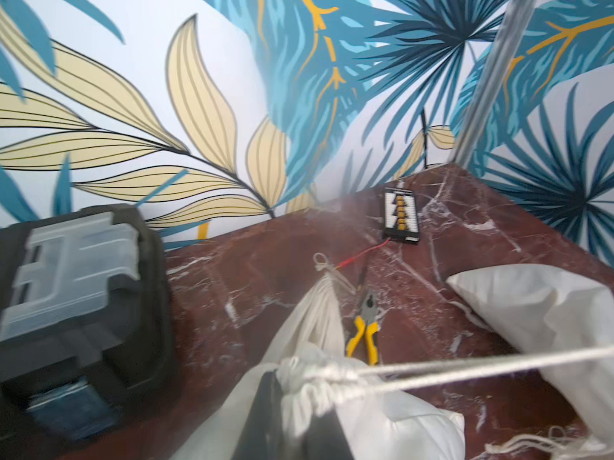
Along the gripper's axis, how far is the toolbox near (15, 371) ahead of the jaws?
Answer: 0.086 metres
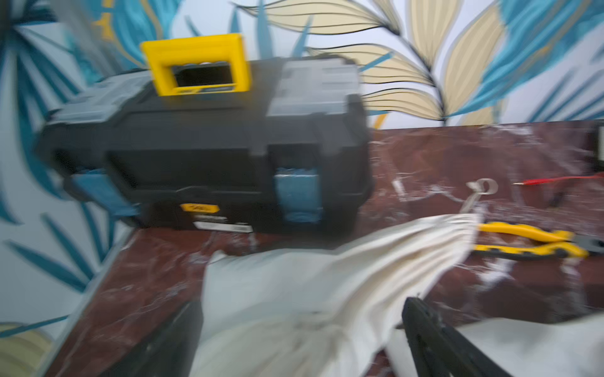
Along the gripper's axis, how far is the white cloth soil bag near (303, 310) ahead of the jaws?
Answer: 0.054 metres
